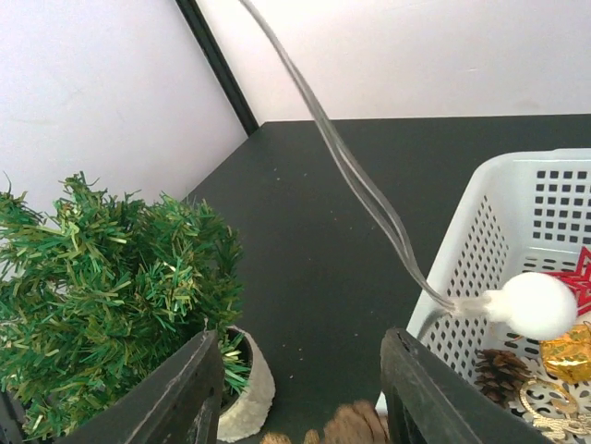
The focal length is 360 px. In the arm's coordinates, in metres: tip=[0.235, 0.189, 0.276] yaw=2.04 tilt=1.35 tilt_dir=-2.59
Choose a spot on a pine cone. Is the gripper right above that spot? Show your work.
Pine cone: at (503, 372)
Going straight down, the gripper lands: below the image
Gap right in the image ≈ 0.082 m
Gap up in the image ≈ 0.093 m
Image right, in the arm's axes = (cos(yaw), sin(yaw)) = (cos(2.04), sin(2.04)) = (-0.452, 0.892)
Image up, in the arm's axes = (-sin(yaw), cos(yaw)) = (-0.892, -0.452)
Move = gap right × image right + gap up × image up = 0.082 × (-0.452, 0.892) + 0.093 × (-0.892, -0.452) = (-0.120, 0.031) m
New position = tip + move = (0.235, 0.189) + (-0.120, 0.031) = (0.115, 0.220) m
Length of the move = √((-0.120)² + 0.031²) = 0.124 m
Lined up (within 0.02 m)? 0.124 ≥ 0.02, so no
